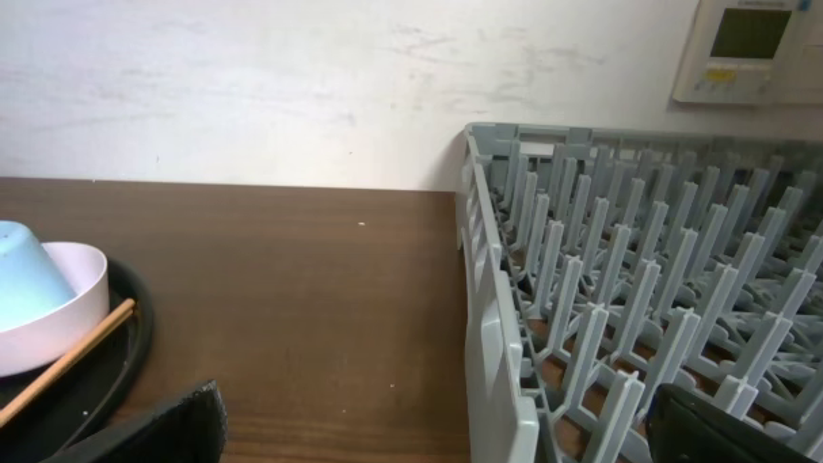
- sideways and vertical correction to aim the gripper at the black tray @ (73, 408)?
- Needs 23.3 centimetres left and 14.5 centimetres down to point at the black tray.
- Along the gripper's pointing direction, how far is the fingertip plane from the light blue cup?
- 19.0 centimetres in the pointing direction.
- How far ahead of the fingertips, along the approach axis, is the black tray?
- Around 14.0 centimetres to go.
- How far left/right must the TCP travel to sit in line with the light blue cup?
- 27.6 centimetres left, approximately.
